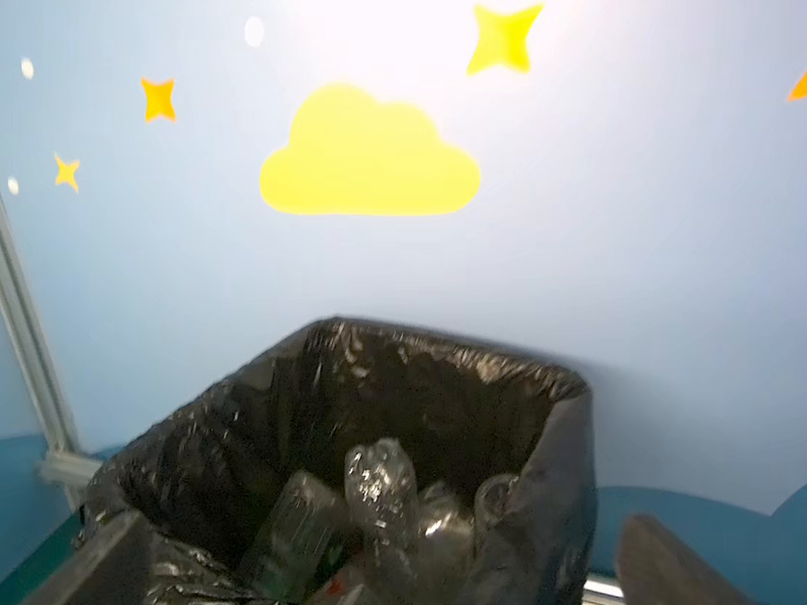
side offset the plastic bottles at x=380, y=484 = Right: 0.8 centimetres.
lateral move to align with the bin at x=429, y=362 = Right: 5.7 centimetres.
end effector to the plastic bottles at x=380, y=484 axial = 26.4 centimetres.
the bin at x=429, y=362 camera distance = 48.9 centimetres.
